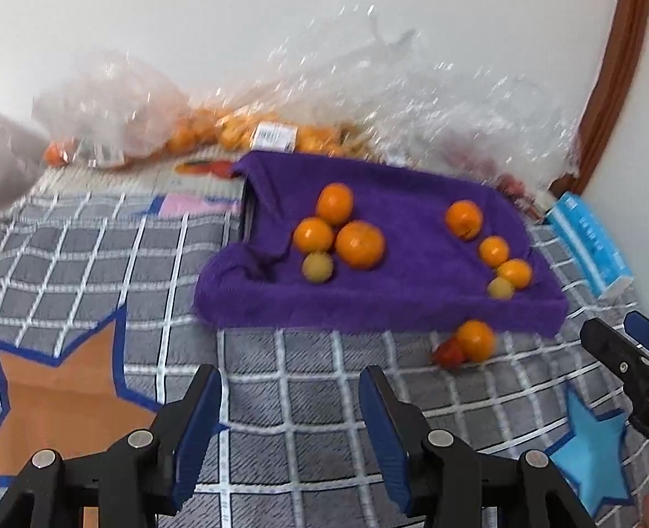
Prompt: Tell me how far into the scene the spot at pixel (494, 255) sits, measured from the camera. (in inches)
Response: 13.1

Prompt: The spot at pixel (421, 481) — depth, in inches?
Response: 2.6

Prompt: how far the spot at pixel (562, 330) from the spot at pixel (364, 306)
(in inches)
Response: 9.8

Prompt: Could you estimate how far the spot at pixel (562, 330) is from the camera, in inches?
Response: 12.0

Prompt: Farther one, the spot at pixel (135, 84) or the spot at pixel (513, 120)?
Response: spot at pixel (513, 120)

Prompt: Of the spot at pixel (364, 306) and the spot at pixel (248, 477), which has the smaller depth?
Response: spot at pixel (248, 477)

